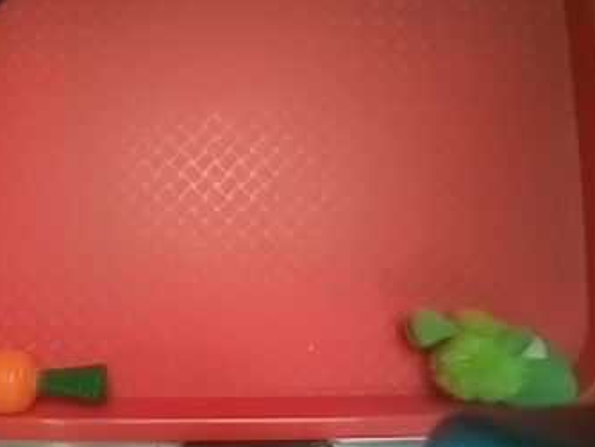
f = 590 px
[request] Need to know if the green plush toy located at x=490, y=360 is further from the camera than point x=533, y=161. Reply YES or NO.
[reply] NO.
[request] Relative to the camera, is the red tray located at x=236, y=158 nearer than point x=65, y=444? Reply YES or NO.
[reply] NO.
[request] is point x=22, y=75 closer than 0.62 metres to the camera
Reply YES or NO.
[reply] YES.
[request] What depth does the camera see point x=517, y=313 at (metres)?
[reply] 0.307 metres.
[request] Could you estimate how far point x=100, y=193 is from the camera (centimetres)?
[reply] 28.1 centimetres.
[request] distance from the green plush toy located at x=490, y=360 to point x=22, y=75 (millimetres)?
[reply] 258 millimetres.
